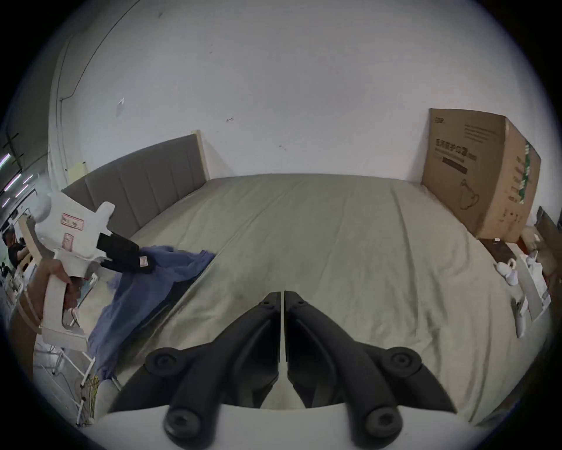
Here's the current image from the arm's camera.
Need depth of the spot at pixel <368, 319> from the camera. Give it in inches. 9.5 inches.
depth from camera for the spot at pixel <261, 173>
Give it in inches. 42.0 inches.
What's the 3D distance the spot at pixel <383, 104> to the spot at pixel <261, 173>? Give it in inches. 34.6 inches.
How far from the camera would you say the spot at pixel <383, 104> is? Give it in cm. 64.1 centimeters.
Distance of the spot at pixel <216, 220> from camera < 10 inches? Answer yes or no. No.
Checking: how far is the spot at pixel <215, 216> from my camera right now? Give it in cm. 61.7 centimeters.
